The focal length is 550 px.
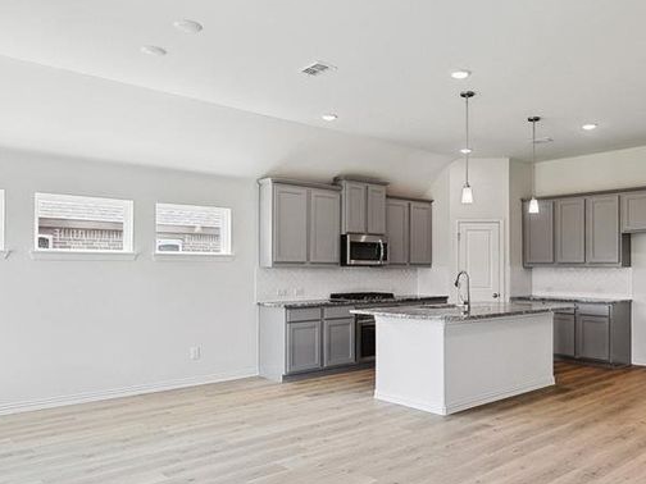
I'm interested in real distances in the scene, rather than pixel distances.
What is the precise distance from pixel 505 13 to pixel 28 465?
4269 mm

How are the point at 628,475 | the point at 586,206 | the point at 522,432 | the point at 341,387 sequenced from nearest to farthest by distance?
the point at 628,475
the point at 522,432
the point at 341,387
the point at 586,206

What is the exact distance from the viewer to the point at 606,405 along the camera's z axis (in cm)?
488

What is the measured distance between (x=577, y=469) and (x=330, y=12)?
330 centimetres

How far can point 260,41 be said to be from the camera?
160 inches

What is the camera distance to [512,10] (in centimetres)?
339

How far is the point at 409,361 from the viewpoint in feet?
16.7

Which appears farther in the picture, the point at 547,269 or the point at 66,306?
the point at 547,269

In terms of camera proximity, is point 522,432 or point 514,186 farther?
point 514,186

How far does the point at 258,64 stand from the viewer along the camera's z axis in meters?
4.50

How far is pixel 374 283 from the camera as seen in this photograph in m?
8.08

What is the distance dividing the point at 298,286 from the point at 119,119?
2928mm

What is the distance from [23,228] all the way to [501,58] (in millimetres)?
4494

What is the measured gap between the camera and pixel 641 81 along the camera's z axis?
4.52m

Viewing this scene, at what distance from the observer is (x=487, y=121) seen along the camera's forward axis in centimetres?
592

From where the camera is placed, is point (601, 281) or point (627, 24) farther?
point (601, 281)

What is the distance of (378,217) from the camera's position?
25.2ft

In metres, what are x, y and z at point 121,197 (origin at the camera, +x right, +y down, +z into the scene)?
(-2.05, -0.44, 6.10)

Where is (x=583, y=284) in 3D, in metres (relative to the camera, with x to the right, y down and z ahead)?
(3.75, 0.61, 7.52)

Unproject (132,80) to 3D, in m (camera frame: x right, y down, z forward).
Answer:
(-1.56, -1.34, 4.99)

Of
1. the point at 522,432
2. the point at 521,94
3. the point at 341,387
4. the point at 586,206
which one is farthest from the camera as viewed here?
the point at 586,206

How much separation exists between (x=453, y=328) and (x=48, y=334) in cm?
381

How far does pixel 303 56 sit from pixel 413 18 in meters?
1.03
